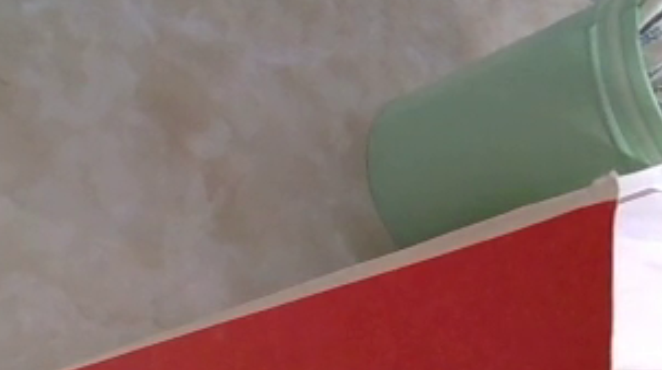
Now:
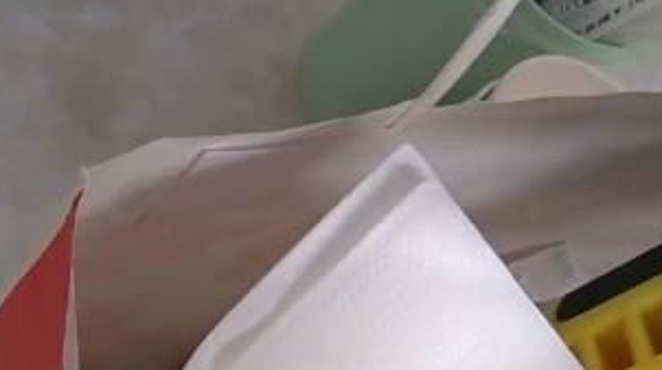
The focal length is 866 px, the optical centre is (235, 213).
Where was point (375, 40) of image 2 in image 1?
[470, 126]
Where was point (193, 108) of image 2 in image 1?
[270, 146]
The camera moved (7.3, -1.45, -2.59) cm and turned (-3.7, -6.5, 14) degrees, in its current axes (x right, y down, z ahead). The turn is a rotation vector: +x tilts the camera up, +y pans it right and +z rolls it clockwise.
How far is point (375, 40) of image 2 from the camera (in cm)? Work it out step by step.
Same point in image 1: (470, 126)
Lens distortion: small
Corrected for the turn = (470, 126) rotated by (3.7, 6.5, -14) degrees = (545, -4)
Shift in x = 545 - 375 = 170 px
Pixels from centre = 545 - 235 = 310 px
Depth = (focal length * move right - pixels from centre * move ahead) / shift = (866 * 7.3 - 310 * (-2.59)) / 170 = (6321.8 - (-802.9)) / 170 = 7124.7 / 170 = 41.9 cm
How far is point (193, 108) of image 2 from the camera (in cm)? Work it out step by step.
Same point in image 1: (270, 146)
Lens distortion: small
Corrected for the turn = (270, 146) rotated by (3.7, 6.5, -14) degrees = (344, 70)
Shift in x = 344 - 193 = 151 px
Pixels from centre = 344 - 235 = 109 px
Depth = (focal length * move right - pixels from centre * move ahead) / shift = (866 * 7.3 - 109 * (-2.59)) / 151 = (6321.8 - (-282.31)) / 151 = 6604.11 / 151 = 43.7 cm
